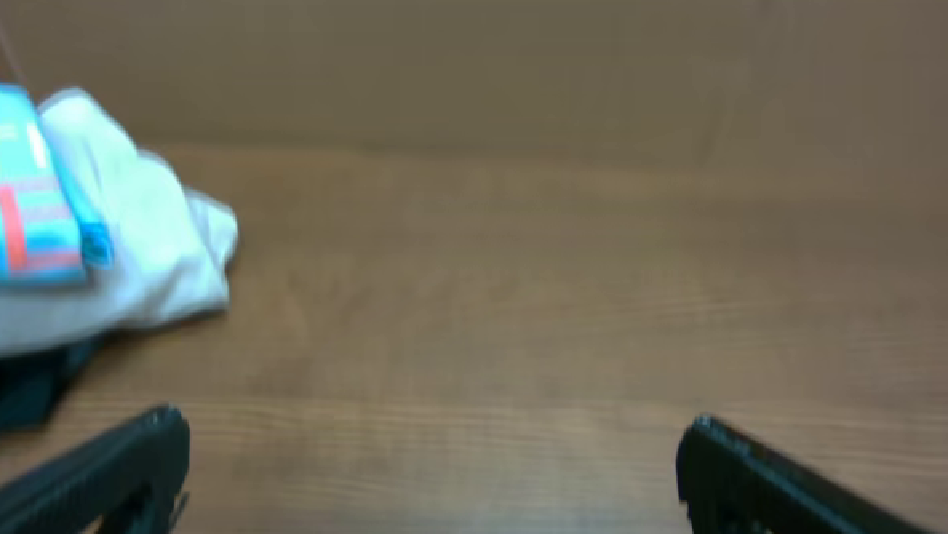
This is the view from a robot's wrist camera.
Query: How far must the fingertips go to be at the garment at [5, 240]? Round it.
Result: 26 centimetres.
